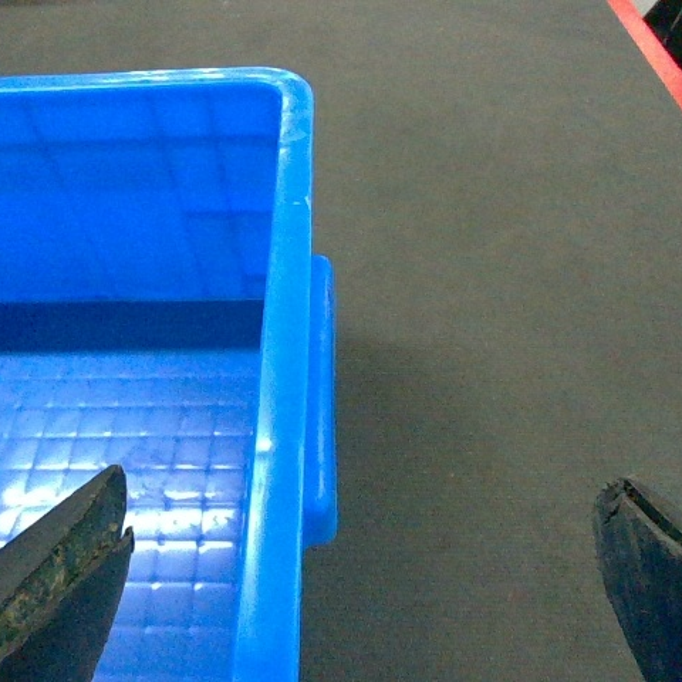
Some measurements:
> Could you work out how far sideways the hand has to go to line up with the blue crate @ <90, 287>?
6.6in left
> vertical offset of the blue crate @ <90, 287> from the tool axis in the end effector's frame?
3.5in down
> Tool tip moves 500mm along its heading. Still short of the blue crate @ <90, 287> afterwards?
no
